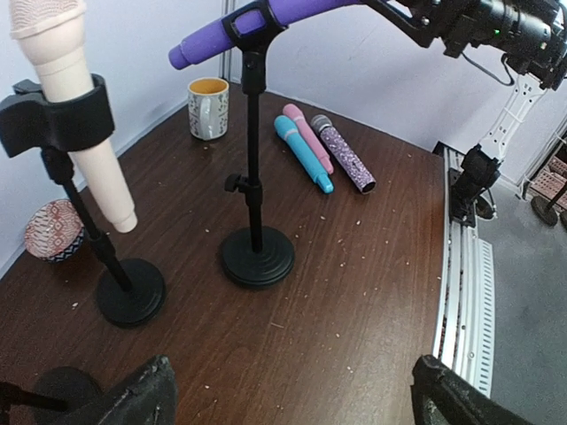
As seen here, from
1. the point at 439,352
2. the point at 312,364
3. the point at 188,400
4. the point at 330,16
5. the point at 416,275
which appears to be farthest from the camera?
the point at 330,16

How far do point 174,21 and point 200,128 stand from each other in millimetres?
297

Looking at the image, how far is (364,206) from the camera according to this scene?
57.7cm

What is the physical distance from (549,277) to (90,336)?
36.76 inches

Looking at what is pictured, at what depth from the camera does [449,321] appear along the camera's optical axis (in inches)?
17.23

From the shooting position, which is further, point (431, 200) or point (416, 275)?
point (431, 200)

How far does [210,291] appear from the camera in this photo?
1.375ft

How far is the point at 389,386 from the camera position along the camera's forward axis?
362 millimetres

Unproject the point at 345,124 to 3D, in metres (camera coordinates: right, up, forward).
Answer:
(0.144, 0.263, 0.770)

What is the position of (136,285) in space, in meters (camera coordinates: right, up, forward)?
(-0.222, -0.092, 0.382)

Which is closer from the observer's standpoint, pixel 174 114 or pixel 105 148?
pixel 105 148

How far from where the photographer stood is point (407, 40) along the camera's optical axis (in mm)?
632

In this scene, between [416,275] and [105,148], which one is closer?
[105,148]

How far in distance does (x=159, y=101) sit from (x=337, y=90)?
497 mm

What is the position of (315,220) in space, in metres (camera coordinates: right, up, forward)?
(0.043, 0.001, 0.535)

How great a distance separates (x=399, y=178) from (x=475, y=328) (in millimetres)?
370

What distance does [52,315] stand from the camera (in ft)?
1.111

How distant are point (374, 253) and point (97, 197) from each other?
1.415 ft

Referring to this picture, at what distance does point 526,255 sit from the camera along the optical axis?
0.563 m

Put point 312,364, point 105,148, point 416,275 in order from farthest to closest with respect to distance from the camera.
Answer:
point 416,275 > point 312,364 > point 105,148

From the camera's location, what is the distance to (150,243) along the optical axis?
1.478 ft

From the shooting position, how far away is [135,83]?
22.17 inches

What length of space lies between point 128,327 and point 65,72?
1.130 feet
